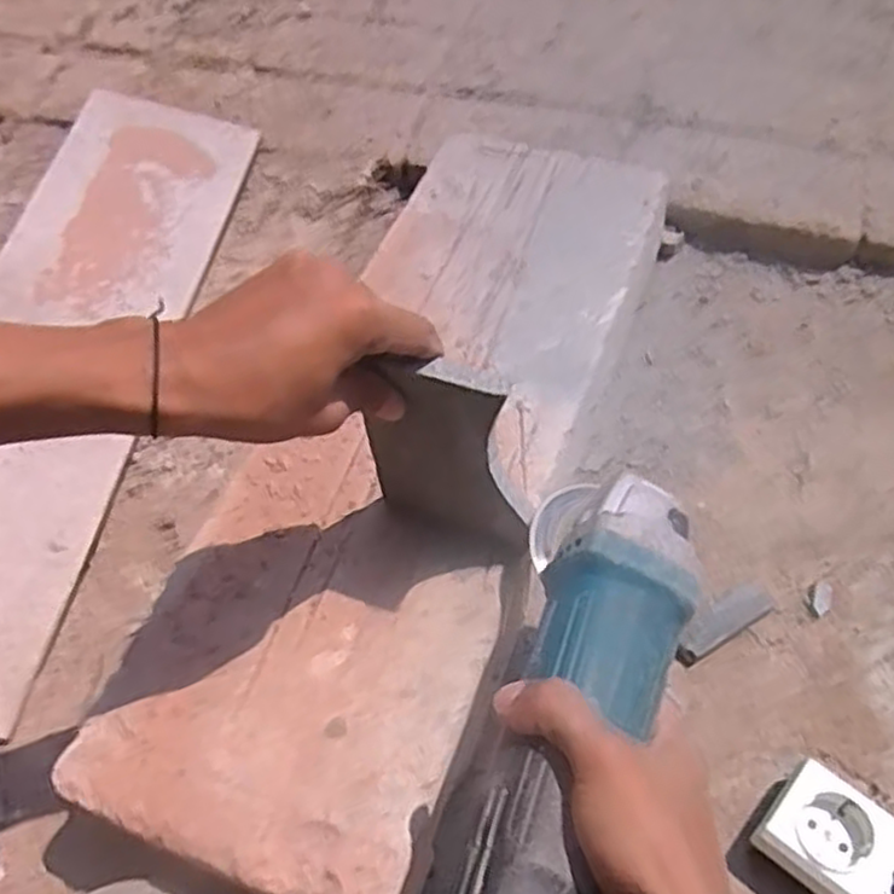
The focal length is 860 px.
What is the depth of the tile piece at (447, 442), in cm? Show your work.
Opposite edges: (371, 358), (524, 550)
Actual size: about 13.3 cm
Apparent size = sqrt((524 - 371)^2 + (550 - 358)^2) = 246 px
Depth = focal length * actual size / apparent size = 860 * 13.3 / 246 = 46.5 cm
